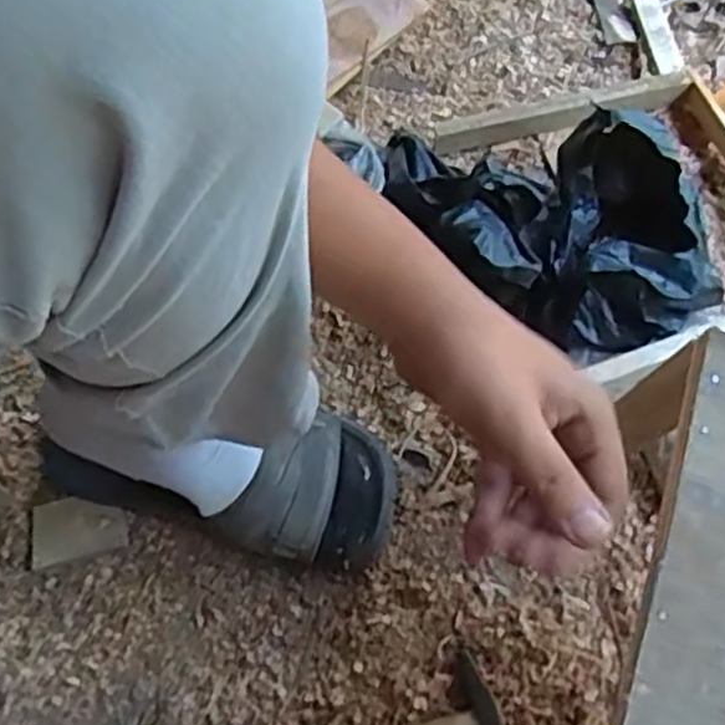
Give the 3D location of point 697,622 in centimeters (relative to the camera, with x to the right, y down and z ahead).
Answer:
(13.9, 10.6, 34.3)

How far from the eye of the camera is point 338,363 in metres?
0.708

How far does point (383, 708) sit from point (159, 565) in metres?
0.207

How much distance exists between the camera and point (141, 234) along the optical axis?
0.627 feet

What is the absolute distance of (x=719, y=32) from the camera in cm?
77.2

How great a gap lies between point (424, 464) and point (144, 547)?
232mm

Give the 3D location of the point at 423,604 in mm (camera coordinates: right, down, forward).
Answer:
(45, 172, 609)

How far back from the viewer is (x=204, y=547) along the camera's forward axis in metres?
0.671

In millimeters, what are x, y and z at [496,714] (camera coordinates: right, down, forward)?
(91, 231, 570)

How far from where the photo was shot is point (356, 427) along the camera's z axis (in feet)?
2.216

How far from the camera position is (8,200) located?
0.546 feet

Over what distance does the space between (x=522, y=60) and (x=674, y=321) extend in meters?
0.339

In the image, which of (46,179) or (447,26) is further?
(447,26)

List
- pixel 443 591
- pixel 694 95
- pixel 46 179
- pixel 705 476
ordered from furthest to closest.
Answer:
pixel 694 95
pixel 443 591
pixel 705 476
pixel 46 179

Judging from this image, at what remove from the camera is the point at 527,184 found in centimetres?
62.1

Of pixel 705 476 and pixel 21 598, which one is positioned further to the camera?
pixel 21 598

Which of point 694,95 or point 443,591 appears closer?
point 443,591

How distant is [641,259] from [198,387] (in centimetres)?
37.9

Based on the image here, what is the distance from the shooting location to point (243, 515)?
0.607 metres

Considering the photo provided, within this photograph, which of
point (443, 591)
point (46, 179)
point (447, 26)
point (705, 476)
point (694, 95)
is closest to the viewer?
point (46, 179)

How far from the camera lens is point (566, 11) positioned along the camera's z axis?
0.801m

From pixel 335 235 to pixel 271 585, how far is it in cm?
35.5

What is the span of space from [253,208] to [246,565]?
0.488 meters
